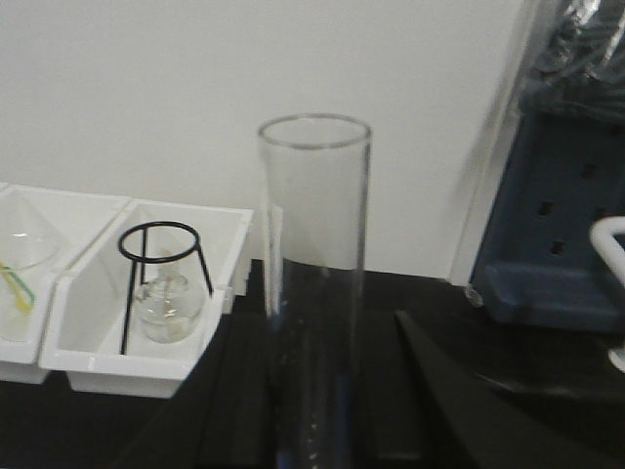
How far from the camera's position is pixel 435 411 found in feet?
0.255

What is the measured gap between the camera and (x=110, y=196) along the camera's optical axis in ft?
2.034

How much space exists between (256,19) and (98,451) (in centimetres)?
47.0

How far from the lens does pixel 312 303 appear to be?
0.094 metres

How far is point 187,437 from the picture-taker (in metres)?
0.073

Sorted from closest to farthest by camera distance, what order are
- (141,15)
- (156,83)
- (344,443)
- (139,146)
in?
(344,443)
(141,15)
(156,83)
(139,146)

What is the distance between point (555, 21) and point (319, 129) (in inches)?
19.23

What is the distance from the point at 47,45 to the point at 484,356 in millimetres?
641

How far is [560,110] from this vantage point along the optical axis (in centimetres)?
49.6

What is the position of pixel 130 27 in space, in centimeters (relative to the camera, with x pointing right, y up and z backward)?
(-21.4, 22.8, -57.6)

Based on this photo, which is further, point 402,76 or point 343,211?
point 402,76

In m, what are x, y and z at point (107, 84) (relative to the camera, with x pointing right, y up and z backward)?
(-0.255, 0.170, -0.609)

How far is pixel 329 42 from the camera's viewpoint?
56.9cm

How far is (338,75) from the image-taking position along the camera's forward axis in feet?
1.924

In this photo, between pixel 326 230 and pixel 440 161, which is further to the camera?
pixel 440 161

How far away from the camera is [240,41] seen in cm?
57.4

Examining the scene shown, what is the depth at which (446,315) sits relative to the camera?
0.636 metres

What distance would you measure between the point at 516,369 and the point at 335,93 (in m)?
0.387

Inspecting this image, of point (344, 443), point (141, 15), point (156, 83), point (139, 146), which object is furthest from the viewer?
point (139, 146)

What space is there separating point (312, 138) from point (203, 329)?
49.5cm

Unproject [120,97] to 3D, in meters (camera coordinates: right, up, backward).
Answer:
(-0.242, 0.156, -0.616)

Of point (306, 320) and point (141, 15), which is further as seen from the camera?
point (141, 15)

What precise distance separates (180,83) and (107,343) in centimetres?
31.6
